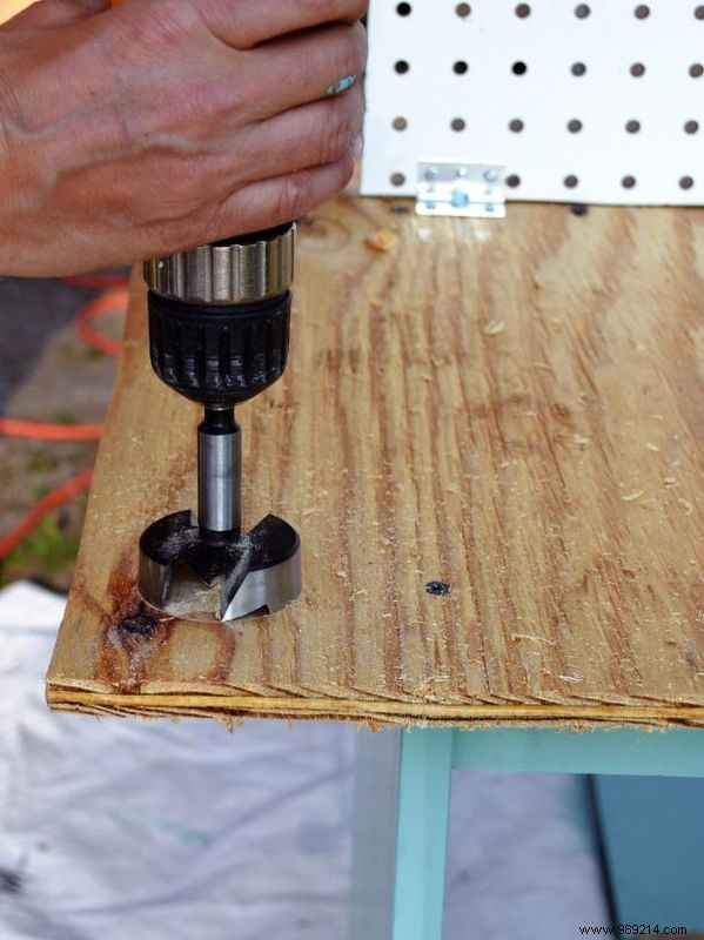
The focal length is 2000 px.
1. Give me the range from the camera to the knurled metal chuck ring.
52.1 cm.
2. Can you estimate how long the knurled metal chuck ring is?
3.9 cm.
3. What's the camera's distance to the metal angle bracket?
86.0 cm.
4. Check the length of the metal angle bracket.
3.8 cm.
